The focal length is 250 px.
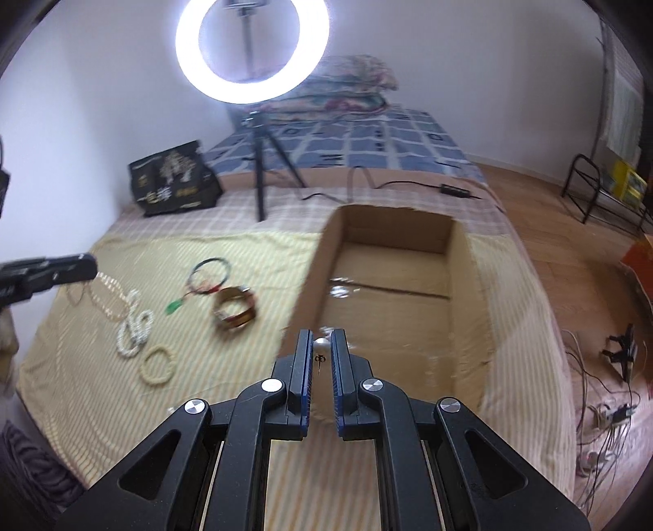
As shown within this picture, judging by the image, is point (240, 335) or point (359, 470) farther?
point (240, 335)

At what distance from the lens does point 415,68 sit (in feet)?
3.39

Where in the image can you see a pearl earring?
(321,342)

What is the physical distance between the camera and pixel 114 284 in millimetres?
355

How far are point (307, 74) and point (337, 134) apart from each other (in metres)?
0.59

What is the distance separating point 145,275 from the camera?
1.199 ft

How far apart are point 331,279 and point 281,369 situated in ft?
0.75

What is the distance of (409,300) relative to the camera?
0.28 metres

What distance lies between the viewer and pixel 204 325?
0.948ft

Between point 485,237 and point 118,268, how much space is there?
2.218 ft

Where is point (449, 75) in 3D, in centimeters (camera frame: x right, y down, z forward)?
(76.3, -116.3, 100.5)

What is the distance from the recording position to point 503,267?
30.1cm

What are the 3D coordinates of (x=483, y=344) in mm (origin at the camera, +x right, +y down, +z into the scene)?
(143, 64, 182)

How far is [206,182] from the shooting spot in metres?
0.47

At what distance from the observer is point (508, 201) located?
1023mm

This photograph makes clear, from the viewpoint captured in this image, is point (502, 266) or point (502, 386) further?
point (502, 266)

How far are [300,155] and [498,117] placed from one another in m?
1.41

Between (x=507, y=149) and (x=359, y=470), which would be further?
(x=507, y=149)
